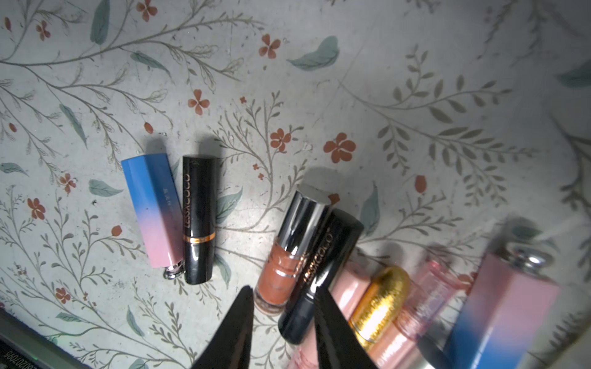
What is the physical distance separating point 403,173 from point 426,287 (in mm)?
62

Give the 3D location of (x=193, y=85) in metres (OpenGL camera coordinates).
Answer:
(-0.058, 0.055, -0.129)

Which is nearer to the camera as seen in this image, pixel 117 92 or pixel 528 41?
pixel 528 41

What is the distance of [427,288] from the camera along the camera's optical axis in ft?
0.38

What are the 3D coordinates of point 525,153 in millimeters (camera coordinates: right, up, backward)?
(119, 13, -103)

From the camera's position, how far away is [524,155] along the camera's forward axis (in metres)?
0.10

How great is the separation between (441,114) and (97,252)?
0.26m

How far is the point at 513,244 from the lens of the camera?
0.364 feet

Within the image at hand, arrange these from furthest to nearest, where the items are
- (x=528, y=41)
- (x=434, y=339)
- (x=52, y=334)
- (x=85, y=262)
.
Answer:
1. (x=52, y=334)
2. (x=85, y=262)
3. (x=434, y=339)
4. (x=528, y=41)

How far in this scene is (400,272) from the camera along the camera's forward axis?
4.49 inches

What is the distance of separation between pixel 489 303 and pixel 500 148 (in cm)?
7.6

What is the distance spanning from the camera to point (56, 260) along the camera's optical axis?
0.18m

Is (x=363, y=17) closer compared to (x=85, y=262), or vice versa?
(x=363, y=17)

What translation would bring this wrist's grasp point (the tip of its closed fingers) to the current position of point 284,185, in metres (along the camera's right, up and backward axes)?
(-0.002, 0.048, -0.034)

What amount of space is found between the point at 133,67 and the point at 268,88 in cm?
9.2

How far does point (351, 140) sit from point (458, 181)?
0.06 m

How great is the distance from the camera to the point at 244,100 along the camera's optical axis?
12.5 cm

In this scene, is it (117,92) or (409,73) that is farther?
(117,92)

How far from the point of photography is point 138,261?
16.2cm

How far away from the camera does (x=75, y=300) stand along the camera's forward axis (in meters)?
0.18

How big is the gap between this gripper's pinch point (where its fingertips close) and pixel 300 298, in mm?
31

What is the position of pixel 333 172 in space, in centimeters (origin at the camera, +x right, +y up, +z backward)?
(2.7, 0.5, -12.2)

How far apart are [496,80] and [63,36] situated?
0.26m

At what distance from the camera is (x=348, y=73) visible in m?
0.11

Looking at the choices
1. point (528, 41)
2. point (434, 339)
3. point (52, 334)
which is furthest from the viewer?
point (52, 334)

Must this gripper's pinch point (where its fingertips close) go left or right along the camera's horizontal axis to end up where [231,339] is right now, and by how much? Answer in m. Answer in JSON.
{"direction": "left", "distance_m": 0.018}

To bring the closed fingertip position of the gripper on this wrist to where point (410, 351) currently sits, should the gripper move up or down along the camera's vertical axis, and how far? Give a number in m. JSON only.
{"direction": "down", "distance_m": 0.040}
